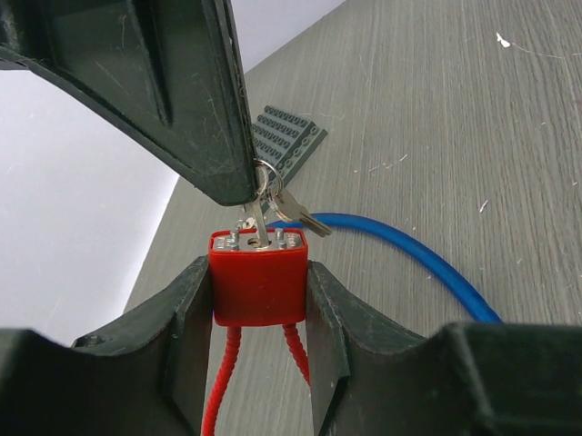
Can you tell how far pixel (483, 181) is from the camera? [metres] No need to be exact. Around 0.29 metres.
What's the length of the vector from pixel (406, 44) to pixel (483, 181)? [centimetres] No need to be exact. They're about 23 centimetres apart.
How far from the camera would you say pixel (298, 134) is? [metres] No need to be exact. It's roughly 0.47 metres from the lens.
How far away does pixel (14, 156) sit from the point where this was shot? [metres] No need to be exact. Somewhere near 0.56 metres.
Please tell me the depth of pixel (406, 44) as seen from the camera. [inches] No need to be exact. The camera is 18 inches from pixel (406, 44).
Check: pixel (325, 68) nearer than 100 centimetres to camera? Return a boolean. True
